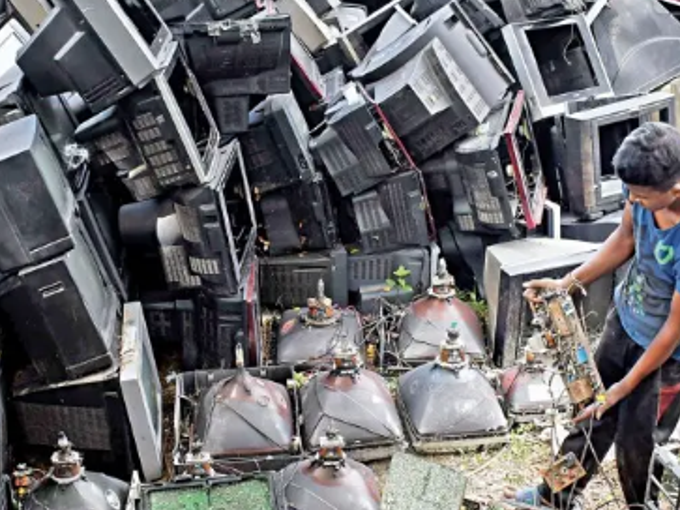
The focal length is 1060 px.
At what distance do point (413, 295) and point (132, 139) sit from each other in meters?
1.69

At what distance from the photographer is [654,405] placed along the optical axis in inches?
143

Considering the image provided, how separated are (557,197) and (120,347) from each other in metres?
2.70

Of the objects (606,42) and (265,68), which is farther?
(606,42)

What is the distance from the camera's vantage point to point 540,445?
4743 mm

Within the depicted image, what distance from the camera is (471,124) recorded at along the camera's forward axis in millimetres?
5211

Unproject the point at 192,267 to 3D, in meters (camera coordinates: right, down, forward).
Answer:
(-0.69, 0.06, 4.90)

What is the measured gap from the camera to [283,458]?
4.33 meters

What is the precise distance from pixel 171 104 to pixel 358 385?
144 cm

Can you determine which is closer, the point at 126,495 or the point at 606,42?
the point at 126,495

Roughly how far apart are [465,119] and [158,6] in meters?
1.55

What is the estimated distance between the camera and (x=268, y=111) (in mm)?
5209

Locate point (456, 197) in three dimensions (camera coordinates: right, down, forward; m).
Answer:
(0.60, -0.29, 5.44)

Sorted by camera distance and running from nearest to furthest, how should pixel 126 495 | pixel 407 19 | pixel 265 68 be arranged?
pixel 126 495, pixel 265 68, pixel 407 19

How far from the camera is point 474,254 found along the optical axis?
5.73 meters

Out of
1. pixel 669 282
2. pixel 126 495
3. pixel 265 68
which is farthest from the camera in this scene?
pixel 265 68

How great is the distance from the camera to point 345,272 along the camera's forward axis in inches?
216

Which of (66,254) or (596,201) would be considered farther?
(596,201)

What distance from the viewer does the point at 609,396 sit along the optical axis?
347 cm

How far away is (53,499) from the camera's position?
390 centimetres

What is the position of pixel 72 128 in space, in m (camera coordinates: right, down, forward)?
(-1.22, -0.58, 4.85)

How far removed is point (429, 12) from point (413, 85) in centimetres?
143

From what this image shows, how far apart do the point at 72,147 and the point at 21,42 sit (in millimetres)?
1494
